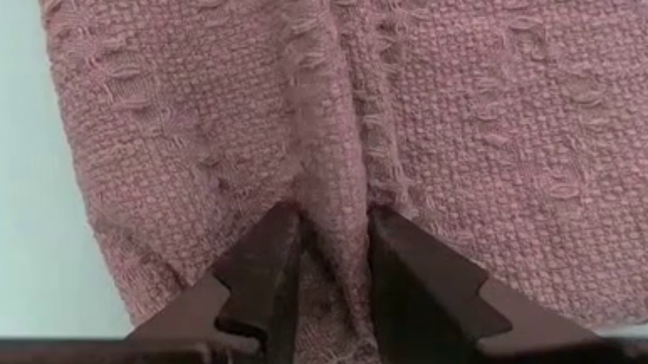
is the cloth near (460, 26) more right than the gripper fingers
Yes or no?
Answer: Yes.
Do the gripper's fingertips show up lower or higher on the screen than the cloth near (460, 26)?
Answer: Lower.
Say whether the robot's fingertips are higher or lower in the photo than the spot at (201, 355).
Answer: Higher.
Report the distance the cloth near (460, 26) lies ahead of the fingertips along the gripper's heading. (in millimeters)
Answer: About 24 millimeters.
